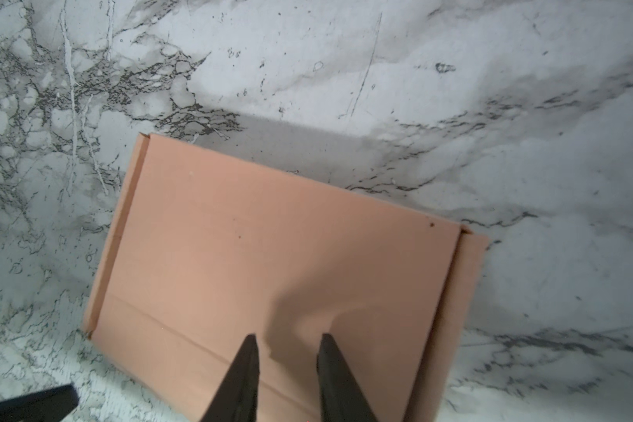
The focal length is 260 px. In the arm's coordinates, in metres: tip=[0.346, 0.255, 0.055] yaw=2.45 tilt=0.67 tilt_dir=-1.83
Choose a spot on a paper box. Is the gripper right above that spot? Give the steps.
Paper box: pixel (271, 261)
Spot straight below the gripper: (292, 353)
Error right in the picture ≈ -0.008 m
Error up in the picture ≈ 0.031 m
Picture right, in the arm's axes = (cos(yaw), sin(yaw)) = (cos(2.45), sin(2.45)) = (-0.770, 0.638)
Picture up, in the arm's axes = (-sin(yaw), cos(yaw)) = (-0.638, -0.770)
Move = error right · picture right + error up · picture up = -0.008 · (-0.770, 0.638) + 0.031 · (-0.638, -0.770) = (-0.014, -0.029) m
Goal = tip + move = (0.346, 0.255) + (-0.014, -0.029) = (0.332, 0.226) m
Distance to move = √((-0.014)² + (-0.029)²) = 0.032 m
Lined up (within 0.02 m)? 0.032 ≥ 0.02, so no
